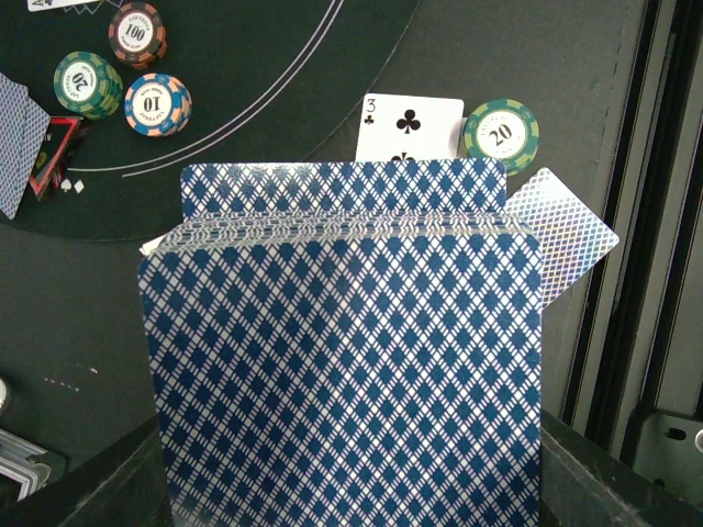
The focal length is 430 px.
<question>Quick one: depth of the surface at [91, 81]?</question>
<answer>0.283 metres.</answer>
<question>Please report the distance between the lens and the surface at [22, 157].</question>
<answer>Estimated at 0.300 metres.</answer>
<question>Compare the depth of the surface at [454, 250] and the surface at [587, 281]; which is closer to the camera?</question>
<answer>The closer one is the surface at [454, 250].</answer>
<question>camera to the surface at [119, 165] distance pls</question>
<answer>About 0.301 metres.</answer>
